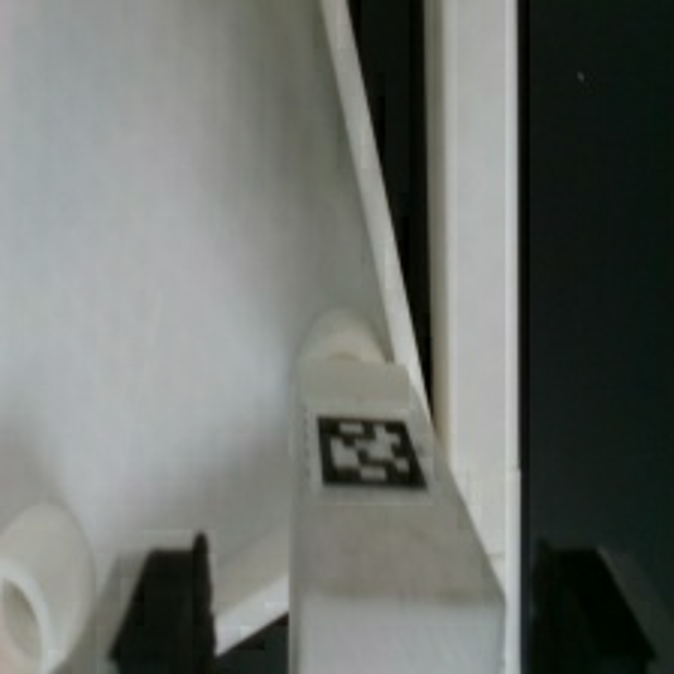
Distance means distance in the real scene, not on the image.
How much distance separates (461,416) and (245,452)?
0.250ft

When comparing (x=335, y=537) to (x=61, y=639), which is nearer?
(x=335, y=537)

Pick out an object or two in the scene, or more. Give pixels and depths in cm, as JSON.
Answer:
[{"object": "round boss", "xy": [37, 579], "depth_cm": 15.7}]

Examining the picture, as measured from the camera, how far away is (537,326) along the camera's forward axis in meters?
0.167

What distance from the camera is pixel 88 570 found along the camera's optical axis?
0.172 metres

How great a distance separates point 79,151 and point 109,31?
0.98 inches

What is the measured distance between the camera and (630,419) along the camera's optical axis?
170 millimetres

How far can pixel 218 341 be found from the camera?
166 mm

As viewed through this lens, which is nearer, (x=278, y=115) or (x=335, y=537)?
(x=335, y=537)

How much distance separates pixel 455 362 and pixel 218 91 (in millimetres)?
91

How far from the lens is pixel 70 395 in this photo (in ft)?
0.552

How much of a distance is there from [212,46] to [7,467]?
113mm

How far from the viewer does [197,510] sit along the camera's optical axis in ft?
0.563

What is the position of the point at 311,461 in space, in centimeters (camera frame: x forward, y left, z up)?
(9.3, 0.6, -1.4)

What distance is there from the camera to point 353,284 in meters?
0.163

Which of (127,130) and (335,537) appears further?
(127,130)

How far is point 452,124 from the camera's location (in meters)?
0.133

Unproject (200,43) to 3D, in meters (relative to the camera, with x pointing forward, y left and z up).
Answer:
(0.156, 0.046, 0.053)
